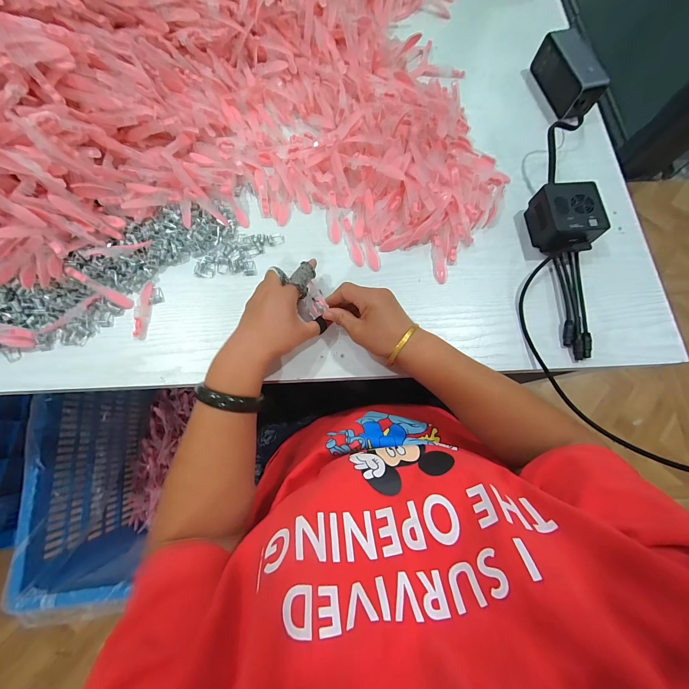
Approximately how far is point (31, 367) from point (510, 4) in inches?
39.41

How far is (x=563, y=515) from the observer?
0.22 metres

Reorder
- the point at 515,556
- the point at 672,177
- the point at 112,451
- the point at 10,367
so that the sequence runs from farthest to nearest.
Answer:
the point at 672,177, the point at 112,451, the point at 10,367, the point at 515,556

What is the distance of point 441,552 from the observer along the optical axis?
220mm

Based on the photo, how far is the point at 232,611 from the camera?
0.678 ft

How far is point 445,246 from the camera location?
0.42 m

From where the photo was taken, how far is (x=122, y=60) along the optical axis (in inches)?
16.06

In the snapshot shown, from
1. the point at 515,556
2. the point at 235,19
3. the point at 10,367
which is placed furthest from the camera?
the point at 235,19

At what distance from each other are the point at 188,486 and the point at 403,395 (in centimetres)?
32.9

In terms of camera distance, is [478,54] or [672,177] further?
[672,177]

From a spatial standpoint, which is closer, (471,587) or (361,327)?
(471,587)

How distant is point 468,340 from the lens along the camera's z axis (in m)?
0.39

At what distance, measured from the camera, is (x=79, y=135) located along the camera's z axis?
0.37 meters

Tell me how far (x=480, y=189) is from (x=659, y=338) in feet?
1.02

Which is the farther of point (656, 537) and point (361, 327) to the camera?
point (361, 327)

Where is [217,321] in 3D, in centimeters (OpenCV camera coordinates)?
(-17.1, -3.1, 39.7)

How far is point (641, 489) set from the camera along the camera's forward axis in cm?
22.2

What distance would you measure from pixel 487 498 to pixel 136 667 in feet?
0.83

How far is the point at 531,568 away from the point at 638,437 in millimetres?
1399

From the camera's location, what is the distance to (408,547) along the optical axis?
8.87 inches

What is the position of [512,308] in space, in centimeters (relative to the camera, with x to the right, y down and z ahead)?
(22.9, -4.9, 40.4)

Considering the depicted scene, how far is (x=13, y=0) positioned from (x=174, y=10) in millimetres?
187

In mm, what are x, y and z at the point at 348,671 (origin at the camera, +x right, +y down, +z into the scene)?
(2, 182, 164)
